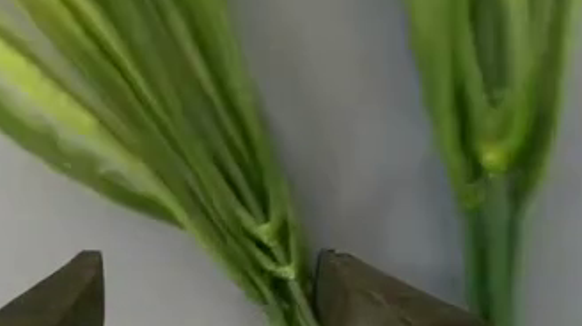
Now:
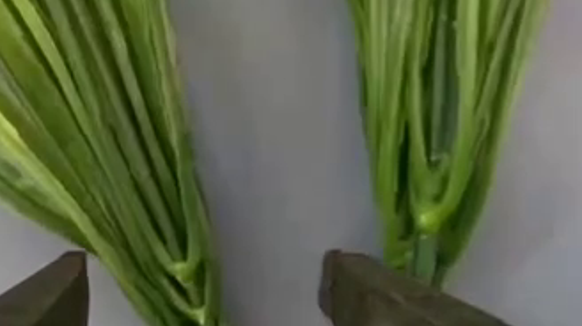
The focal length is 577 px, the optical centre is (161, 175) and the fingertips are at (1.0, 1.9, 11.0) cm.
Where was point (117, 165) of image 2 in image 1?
[195, 143]
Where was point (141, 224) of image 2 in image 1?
[222, 192]
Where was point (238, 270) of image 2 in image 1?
[323, 228]
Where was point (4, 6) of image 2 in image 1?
[64, 6]
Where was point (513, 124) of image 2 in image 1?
[580, 43]
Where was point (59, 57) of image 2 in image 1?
[125, 47]
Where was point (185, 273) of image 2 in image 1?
[269, 234]
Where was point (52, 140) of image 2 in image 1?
[124, 125]
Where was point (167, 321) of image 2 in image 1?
[256, 281]
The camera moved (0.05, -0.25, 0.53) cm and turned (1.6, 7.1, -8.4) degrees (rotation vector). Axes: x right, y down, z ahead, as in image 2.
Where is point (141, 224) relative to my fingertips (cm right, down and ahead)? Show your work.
In image 1: (222, 192)
Lens distortion: small, but the point shifts too little to triangulate reliably
Estimated depth ≈ 10.3 cm
Right of the camera = (x - centre x) × depth / focal length = (141 - 161) × 10.3 / 577 = -0.4 cm
Down from the camera = (y - centre y) × depth / focal length = (224 - 175) × 10.3 / 577 = 0.9 cm
Offset = (right, down, depth) - fingertips = (-0.4, 0.9, 10.3) - (1.0, 1.9, 11.0) = (-1.4, -1.0, -0.7) cm
Between the fingers? maybe
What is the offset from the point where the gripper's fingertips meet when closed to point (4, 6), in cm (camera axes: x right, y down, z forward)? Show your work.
In image 1: (64, 6)
Lens distortion: small
Without the rotation = (64, 6) rotated by (-1.6, -7.1, 8.4) degrees = (15, 1)
Shift in x = 15 - 4 = 11 px
Pixels from centre = 15 - 161 = -146 px
Depth = (focal length × move right - pixels from centre × move ahead) / shift = (577 × 0.05 - (-146) × 0.53) / 11 = (28.85 - (-77.38)) / 11 = 106.23 / 11 = 9.7 cm
Right of the camera = (x - centre x) × depth / focal length = (4 - 161) × 9.7 / 577 = -2.6 cm
Down from the camera = (y - centre y) × depth / focal length = (6 - 175) × 9.7 / 577 = -2.8 cm
Offset = (right, down, depth) - fingertips = (-2.6, -2.8, 9.7) - (1.0, 1.9, 11.0) = (-3.6, -4.7, -1.3) cm
Between the fingers? no
